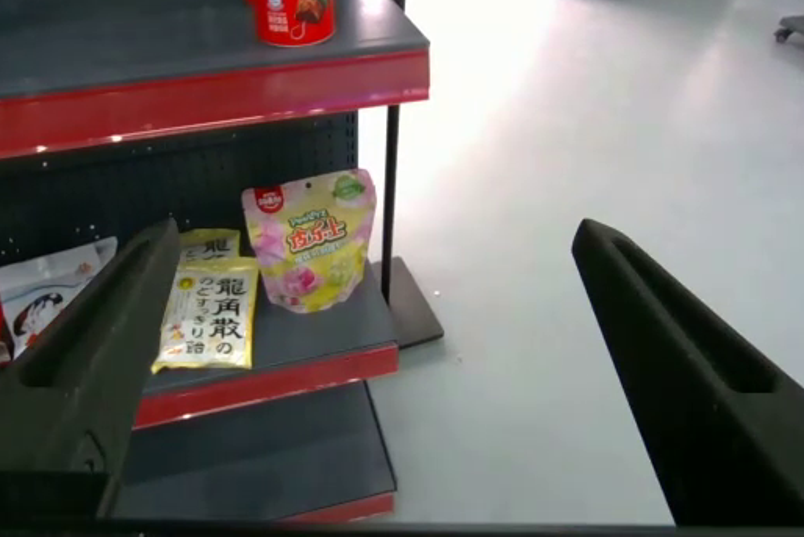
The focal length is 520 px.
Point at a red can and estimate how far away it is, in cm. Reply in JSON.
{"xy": [293, 3], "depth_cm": 38.9}
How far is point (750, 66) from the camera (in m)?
2.531
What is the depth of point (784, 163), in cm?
200.7
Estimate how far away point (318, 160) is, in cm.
85.7
